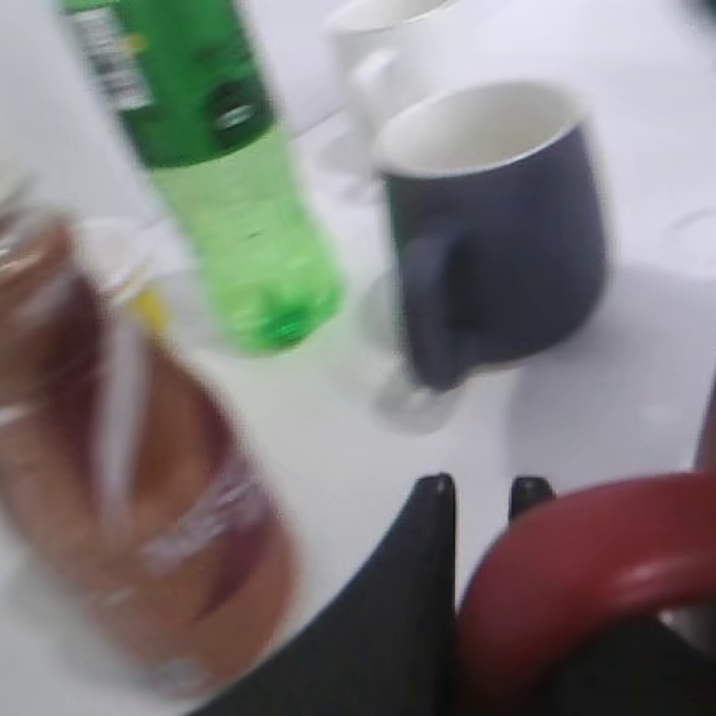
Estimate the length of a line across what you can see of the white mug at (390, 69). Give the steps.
True size ≈ 6.4 cm
Opposite edges: (344, 83), (453, 52)
Apparent size = √((453 − 344)² + (83 − 52)²) = 113 px
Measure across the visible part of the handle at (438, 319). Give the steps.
True size ≈ 5.3 cm
Opposite edges: (427, 232), (447, 388)
Apparent size = √((447 − 427)² + (388 − 232)²) = 157 px
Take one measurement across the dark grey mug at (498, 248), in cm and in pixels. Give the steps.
True size ≈ 11.5 cm
Opposite edges: (472, 87), (517, 359)
Apparent size = √((517 − 472)² + (359 − 87)²) = 276 px
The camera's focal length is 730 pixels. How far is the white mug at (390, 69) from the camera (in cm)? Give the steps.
Depth = focal length × true size / apparent size = 730 × 6.4 / 113 = 41.3 cm
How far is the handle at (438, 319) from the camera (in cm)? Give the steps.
Depth = focal length × true size / apparent size = 730 × 5.3 / 157 = 24.6 cm
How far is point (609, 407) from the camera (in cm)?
26.2
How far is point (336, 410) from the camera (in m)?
0.293
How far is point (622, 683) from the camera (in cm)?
6.5
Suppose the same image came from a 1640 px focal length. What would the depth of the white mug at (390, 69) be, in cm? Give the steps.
Depth = focal length × true size / apparent size = 1640 × 6.4 / 113 = 92.9 cm
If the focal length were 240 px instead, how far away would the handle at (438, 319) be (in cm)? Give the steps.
Depth = focal length × true size / apparent size = 240 × 5.3 / 157 = 8.1 cm
